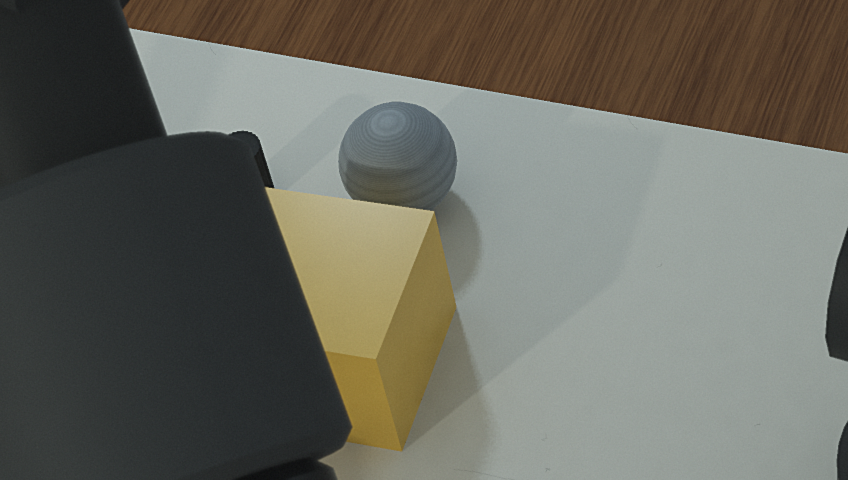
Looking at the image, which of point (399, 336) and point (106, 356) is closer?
point (106, 356)

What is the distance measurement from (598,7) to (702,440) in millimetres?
1052

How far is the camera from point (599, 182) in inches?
33.54

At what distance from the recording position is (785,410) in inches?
30.54

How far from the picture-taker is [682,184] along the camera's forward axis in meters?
0.845

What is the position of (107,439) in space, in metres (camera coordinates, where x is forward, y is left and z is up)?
(0.450, 0.061, -0.038)

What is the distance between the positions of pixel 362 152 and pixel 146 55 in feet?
0.469

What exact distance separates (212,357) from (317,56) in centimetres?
136.4

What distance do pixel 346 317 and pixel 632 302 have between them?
11.1 centimetres

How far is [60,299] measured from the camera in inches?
17.85

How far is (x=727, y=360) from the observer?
792mm

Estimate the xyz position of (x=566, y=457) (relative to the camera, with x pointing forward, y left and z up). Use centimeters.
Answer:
(77.7, -4.7, -7.2)

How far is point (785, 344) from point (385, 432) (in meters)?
0.138

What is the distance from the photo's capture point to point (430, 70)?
5.841ft

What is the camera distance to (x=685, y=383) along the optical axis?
78.9 cm

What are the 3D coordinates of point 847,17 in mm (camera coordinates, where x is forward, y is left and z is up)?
(1748, -315, 166)

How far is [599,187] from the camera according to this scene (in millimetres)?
850

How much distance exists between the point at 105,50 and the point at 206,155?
34 mm

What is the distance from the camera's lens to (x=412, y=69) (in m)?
1.784

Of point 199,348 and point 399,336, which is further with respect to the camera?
point 399,336

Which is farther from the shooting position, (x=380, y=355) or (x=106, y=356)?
(x=380, y=355)
